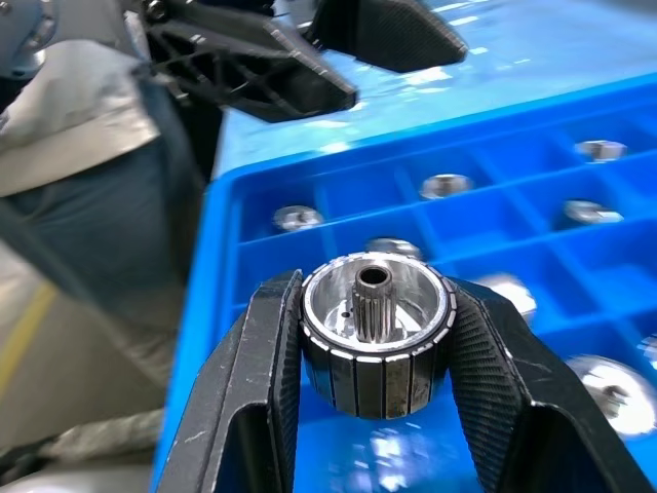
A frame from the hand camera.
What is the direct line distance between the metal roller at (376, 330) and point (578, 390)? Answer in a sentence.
Measured point to point, the metal roller at (376, 330) and point (578, 390) are 36 mm apart.

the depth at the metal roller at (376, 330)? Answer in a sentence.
The range from the camera to the metal roller at (376, 330) is 83 mm.

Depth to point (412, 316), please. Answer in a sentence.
Measured from the camera, point (412, 316) is 88 mm away.

